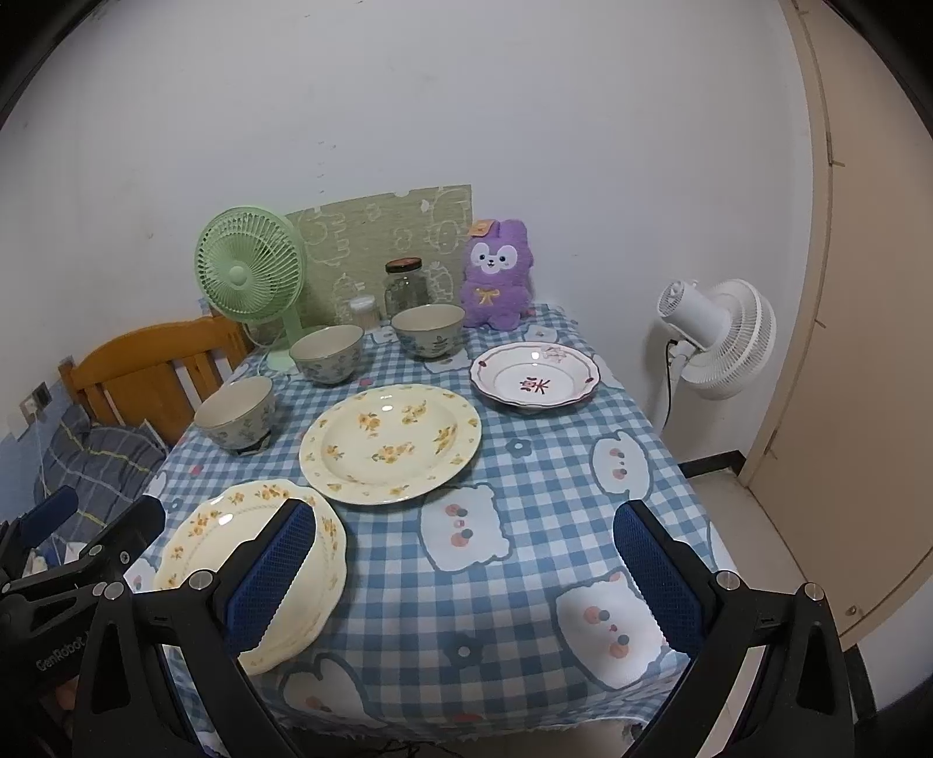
Which way, left or right, should the fan at pixel (251, 251) be dragged across the image to reach the pink-edged plate at pixel (526, 375)?
1: left
2: right
2
Is the pink-edged plate at pixel (526, 375) more than 70 mm wide from edge to edge?
1: No
2: Yes
2
Which way, left or right, should the blue checked cloth at pixel (542, 632) be dragged across the image to reach the fan at pixel (251, 251)?
1: left
2: right
1
Choose farther or closer: relative to the camera, which way must the blue checked cloth at pixel (542, 632) move to reach the fan at pixel (251, 251)?
1: farther
2: closer
1
The direction from the pink-edged plate at pixel (526, 375) to the blue checked cloth at pixel (542, 632) in the image: down or up?
1: up
2: down
2
Is the pink-edged plate at pixel (526, 375) farther from the camera or closer to it than the blue checked cloth at pixel (542, 632)?
1: closer
2: farther
2
Moving the blue checked cloth at pixel (542, 632) toward the fan at pixel (251, 251): up or down, as seen in the picture?
1: up
2: down
1
